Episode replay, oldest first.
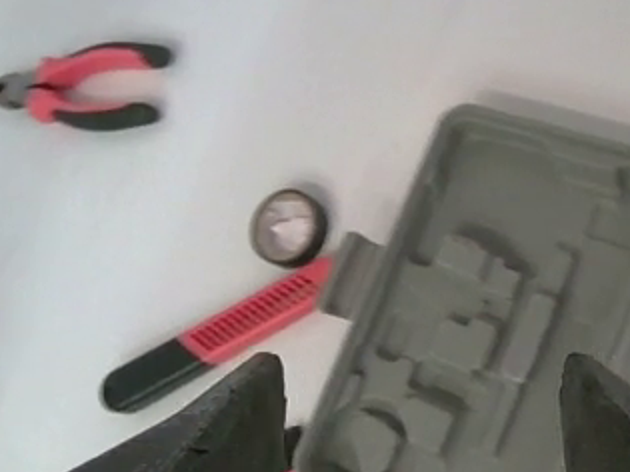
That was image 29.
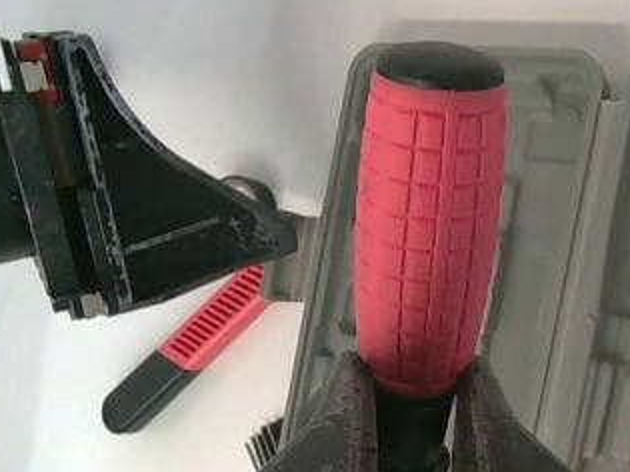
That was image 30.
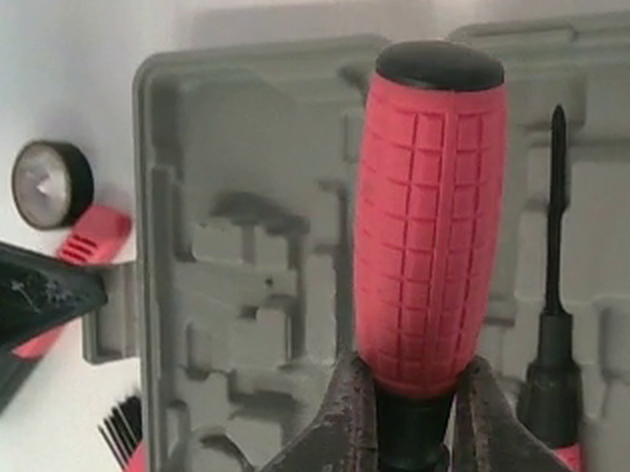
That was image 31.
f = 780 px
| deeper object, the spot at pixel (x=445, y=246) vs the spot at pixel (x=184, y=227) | the spot at pixel (x=184, y=227) |
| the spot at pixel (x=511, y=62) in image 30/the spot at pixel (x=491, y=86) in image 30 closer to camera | the spot at pixel (x=491, y=86) in image 30 |
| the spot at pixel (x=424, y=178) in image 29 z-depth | 386 mm |
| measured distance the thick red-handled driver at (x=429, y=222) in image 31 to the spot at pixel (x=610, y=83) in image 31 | 148 mm |
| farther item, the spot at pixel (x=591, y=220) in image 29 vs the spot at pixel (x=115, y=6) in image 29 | the spot at pixel (x=115, y=6) in image 29 |
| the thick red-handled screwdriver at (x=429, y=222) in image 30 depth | 113 mm |
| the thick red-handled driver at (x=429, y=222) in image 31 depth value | 113 mm |
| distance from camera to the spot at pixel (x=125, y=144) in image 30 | 295 mm |
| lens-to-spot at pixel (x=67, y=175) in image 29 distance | 546 mm |
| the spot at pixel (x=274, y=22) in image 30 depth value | 428 mm |
